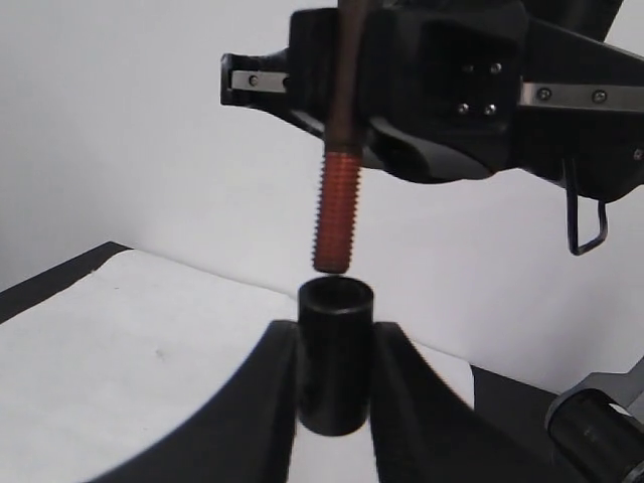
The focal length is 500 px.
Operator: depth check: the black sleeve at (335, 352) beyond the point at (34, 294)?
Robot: no
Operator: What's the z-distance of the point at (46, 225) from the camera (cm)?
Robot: Depth: 79 centimeters.
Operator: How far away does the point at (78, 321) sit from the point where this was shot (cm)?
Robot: Close to 63 centimeters.
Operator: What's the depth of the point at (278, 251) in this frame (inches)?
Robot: The depth is 28 inches.
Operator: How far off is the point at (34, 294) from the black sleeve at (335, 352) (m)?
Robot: I get 0.68 meters.
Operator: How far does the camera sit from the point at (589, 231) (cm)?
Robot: The depth is 57 centimeters.
